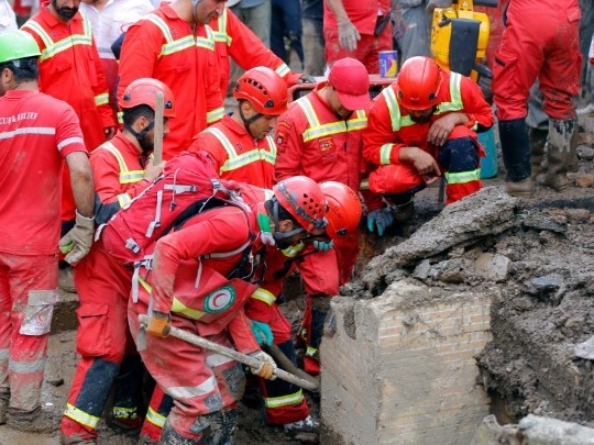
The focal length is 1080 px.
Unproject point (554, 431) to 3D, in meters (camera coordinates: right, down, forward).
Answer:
(1.12, 0.91, 4.70)

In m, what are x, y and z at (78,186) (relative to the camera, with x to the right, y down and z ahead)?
(-1.23, -0.20, 6.00)

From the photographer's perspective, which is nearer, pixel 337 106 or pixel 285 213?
pixel 285 213

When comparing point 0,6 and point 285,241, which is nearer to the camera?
point 285,241

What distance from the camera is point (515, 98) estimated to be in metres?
8.18

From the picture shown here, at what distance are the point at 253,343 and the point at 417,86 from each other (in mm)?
2239

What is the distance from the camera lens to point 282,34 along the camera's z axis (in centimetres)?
1089

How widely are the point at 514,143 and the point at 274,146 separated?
7.12 ft

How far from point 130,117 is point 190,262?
3.92 feet

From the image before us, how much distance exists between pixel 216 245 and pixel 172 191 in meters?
0.44

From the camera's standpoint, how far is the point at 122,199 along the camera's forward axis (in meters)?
6.13

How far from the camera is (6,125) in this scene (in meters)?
6.10

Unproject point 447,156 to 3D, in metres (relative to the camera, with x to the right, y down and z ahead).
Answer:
(1.04, -0.46, 7.51)

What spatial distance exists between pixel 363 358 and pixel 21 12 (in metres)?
6.89

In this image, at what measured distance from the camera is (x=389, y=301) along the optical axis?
19.0ft

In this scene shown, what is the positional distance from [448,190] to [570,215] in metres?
0.87

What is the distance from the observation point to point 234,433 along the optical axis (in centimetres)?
640

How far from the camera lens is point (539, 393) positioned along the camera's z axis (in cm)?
553

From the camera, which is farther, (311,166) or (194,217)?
(311,166)

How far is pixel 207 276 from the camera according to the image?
578 centimetres

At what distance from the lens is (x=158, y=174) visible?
6264mm
